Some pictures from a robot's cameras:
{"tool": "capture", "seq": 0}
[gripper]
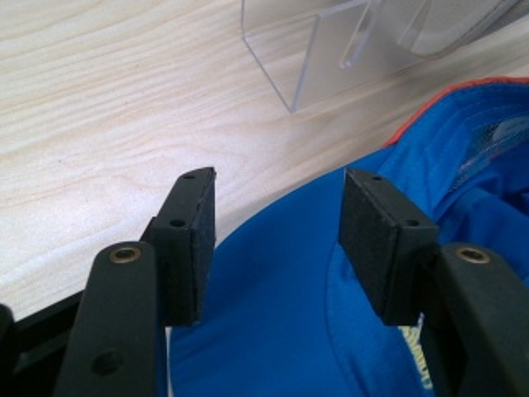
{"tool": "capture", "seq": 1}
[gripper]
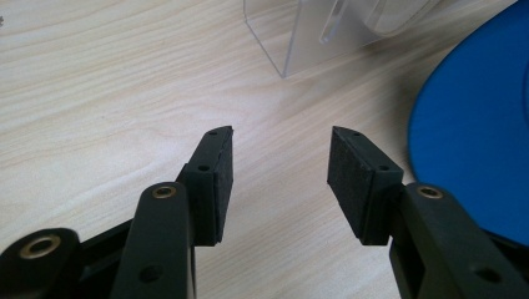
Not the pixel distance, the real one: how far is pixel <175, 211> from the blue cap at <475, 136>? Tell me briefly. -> That's roughly 6.9in.
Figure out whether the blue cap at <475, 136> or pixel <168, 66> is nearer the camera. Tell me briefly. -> Closer: the blue cap at <475, 136>
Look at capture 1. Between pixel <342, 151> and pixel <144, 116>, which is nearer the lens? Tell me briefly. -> That would be pixel <342, 151>.
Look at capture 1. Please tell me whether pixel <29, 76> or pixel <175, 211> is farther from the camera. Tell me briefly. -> Pixel <29, 76> lies farther out.
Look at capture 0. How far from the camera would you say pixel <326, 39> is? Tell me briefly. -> Its depth is about 6.4in.
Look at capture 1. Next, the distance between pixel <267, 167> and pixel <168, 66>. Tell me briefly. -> Somewhere around 4.1in.
